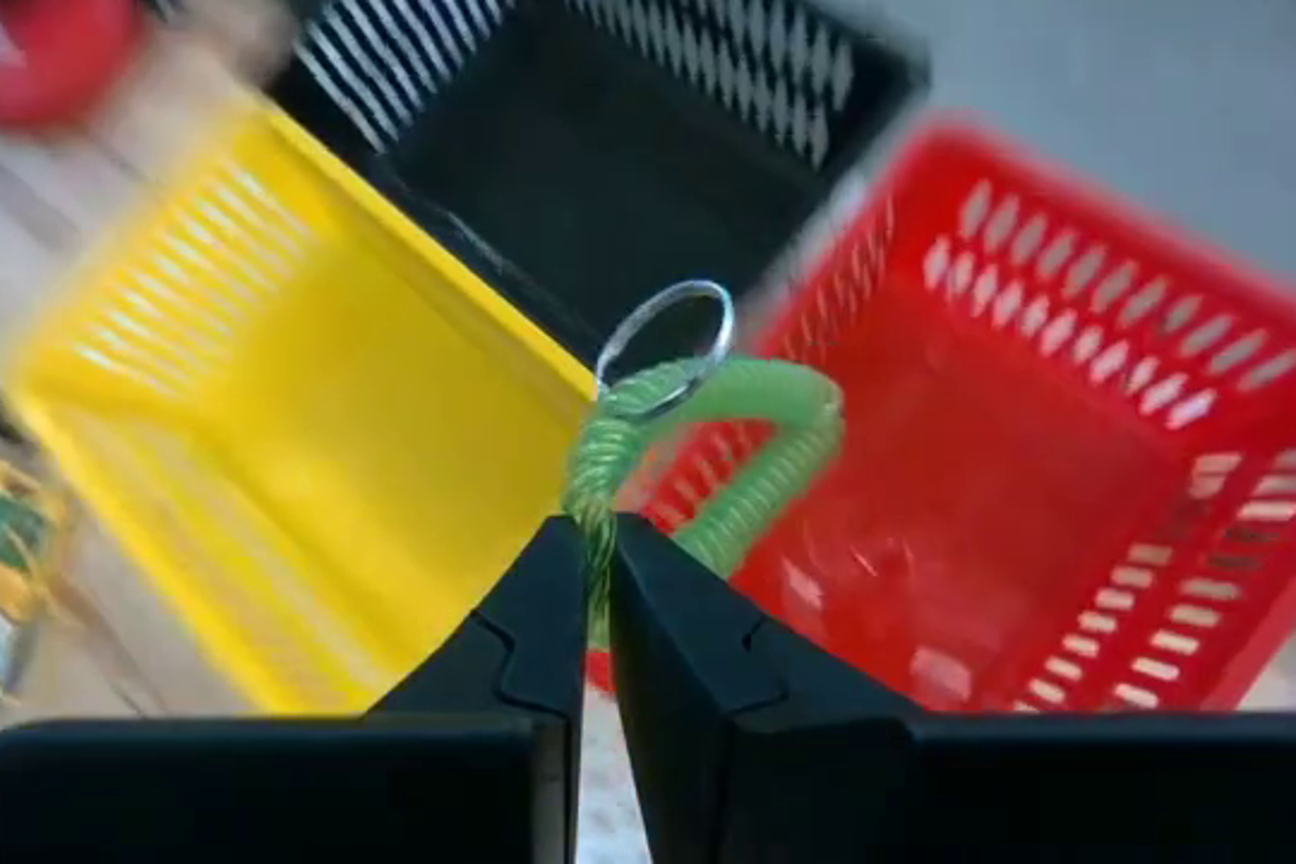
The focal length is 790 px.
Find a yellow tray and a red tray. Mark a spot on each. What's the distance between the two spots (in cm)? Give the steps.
Yellow tray: at (303, 409), depth ≈ 26.1 cm
Red tray: at (1038, 553), depth ≈ 20.6 cm
Difference across the image ≈ 21.4 cm
Depth difference = 26.1 - 20.6 = 5.5 cm
Total distance = √(difference across the image² + depth difference²) = √(21.4² + 5.5²) = 22.1 cm
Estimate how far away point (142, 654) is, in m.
0.41
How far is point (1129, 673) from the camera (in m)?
0.18
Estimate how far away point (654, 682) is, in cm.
8.0
